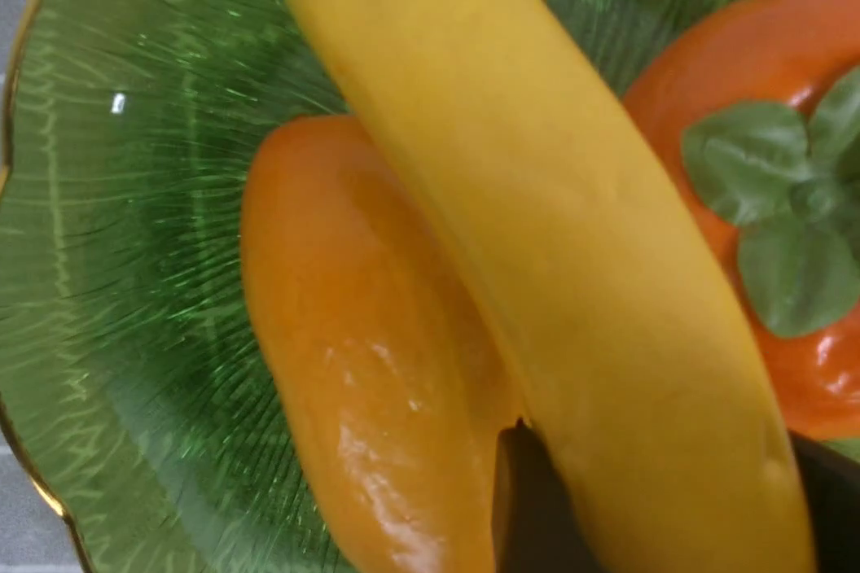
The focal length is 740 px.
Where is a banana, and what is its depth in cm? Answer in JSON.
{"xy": [550, 243], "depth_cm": 8.7}
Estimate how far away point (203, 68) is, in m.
0.214
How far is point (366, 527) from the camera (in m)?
0.149
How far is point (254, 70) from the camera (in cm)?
21.5
